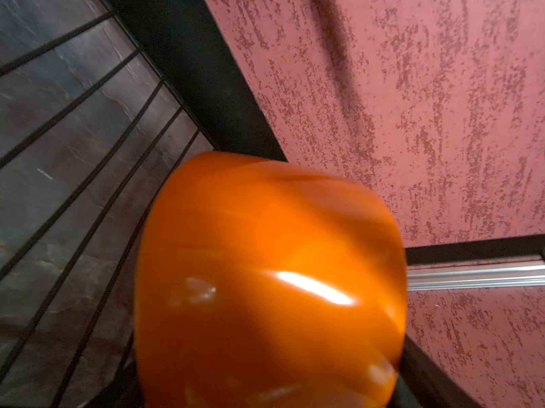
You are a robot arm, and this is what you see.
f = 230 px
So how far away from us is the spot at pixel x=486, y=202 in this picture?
Maybe 0.362 metres.
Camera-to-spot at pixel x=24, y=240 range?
0.092 metres, roughly.
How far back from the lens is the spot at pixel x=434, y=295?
Roughly 0.509 metres.
